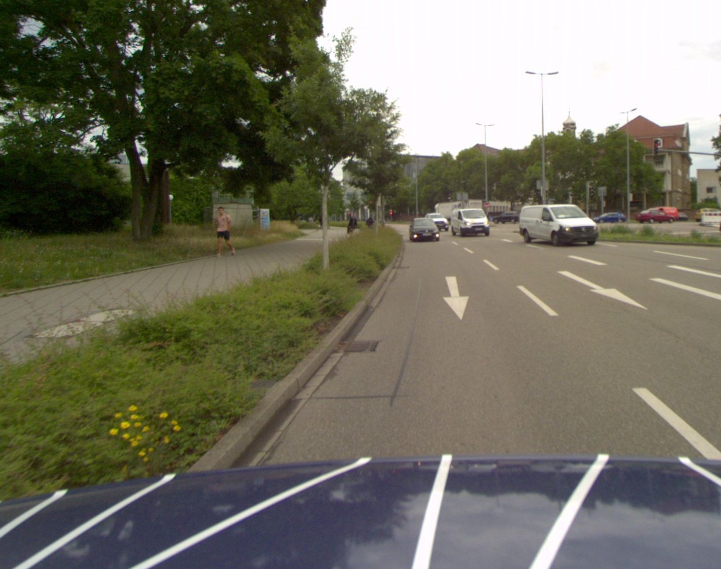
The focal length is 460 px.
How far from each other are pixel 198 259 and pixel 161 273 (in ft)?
11.6

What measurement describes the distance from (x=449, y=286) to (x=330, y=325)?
445 centimetres

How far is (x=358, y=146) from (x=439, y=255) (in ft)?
36.0

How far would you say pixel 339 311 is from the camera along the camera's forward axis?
290 inches

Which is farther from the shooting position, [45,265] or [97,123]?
[97,123]

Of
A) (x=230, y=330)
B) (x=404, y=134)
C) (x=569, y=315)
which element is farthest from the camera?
(x=404, y=134)

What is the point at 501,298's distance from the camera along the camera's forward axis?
8905mm

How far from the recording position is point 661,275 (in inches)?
405

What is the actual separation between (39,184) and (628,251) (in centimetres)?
2820

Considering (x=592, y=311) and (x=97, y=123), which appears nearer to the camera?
(x=592, y=311)

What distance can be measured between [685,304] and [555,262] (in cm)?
722

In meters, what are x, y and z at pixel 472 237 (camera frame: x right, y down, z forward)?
(7.98, -3.24, 31.13)

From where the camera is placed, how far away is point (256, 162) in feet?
74.0

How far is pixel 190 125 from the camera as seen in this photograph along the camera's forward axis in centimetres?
1725

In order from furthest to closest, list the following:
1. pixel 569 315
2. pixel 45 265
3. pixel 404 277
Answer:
pixel 45 265 → pixel 404 277 → pixel 569 315

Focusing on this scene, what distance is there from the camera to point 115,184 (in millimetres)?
29574

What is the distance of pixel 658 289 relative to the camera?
28.0ft

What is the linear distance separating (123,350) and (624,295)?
799 centimetres

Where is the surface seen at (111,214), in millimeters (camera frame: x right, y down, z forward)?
(-13609, -4198, 29204)

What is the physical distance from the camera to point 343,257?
1254 centimetres

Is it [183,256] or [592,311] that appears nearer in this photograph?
[592,311]

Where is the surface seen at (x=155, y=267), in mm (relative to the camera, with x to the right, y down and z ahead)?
(-5748, -613, 14995)

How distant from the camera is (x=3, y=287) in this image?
10814 millimetres
